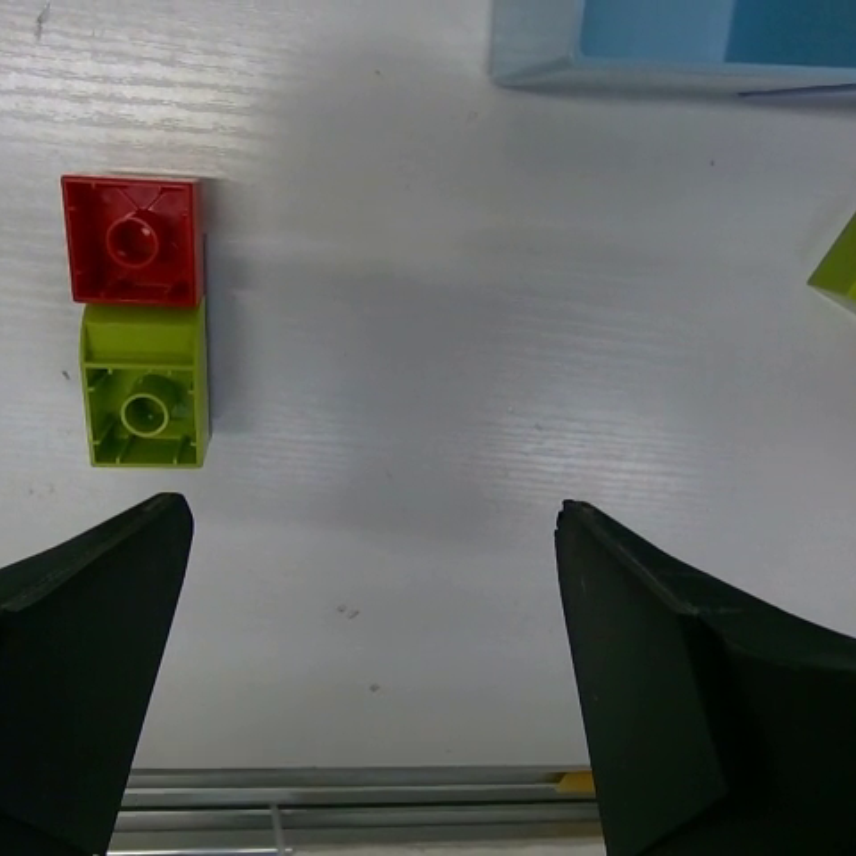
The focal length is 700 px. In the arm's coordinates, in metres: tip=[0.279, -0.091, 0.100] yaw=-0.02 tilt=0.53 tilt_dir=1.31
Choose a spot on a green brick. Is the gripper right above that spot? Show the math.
Green brick: at (145, 384)
Going straight down, the gripper lands at: (338, 386)
Error right in the picture ≈ -0.056 m
Error up in the picture ≈ 0.011 m
Picture right, in the arm's axes = (cos(yaw), sin(yaw)) = (cos(-0.02), sin(-0.02)) = (1.000, -0.020)
Picture up, in the arm's axes = (-sin(yaw), cos(yaw)) = (0.020, 1.000)
Move = error right · picture right + error up · picture up = -0.056 · (1.000, -0.020) + 0.011 · (0.020, 1.000) = (-0.056, 0.012) m
Goal = tip + move = (0.279, -0.091) + (-0.056, 0.012) = (0.223, -0.079) m
Distance to move = √((-0.056)² + 0.012²) = 0.057 m
Lined up (within 0.02 m)? 0.057 ≥ 0.02, so no
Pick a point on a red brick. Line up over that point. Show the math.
Red brick: at (134, 236)
Going straight down, the gripper lands at: (338, 386)
Error right in the picture ≈ -0.054 m
Error up in the picture ≈ 0.051 m
Picture right, in the arm's axes = (cos(yaw), sin(yaw)) = (cos(-0.02), sin(-0.02)) = (1.000, -0.020)
Picture up, in the arm's axes = (-sin(yaw), cos(yaw)) = (0.020, 1.000)
Move = error right · picture right + error up · picture up = -0.054 · (1.000, -0.020) + 0.051 · (0.020, 1.000) = (-0.053, 0.052) m
Goal = tip + move = (0.279, -0.091) + (-0.053, 0.052) = (0.226, -0.039) m
Distance to move = √((-0.053)² + 0.052²) = 0.074 m
Lined up before moving (within 0.02 m)? 0.074 ≥ 0.02, so no
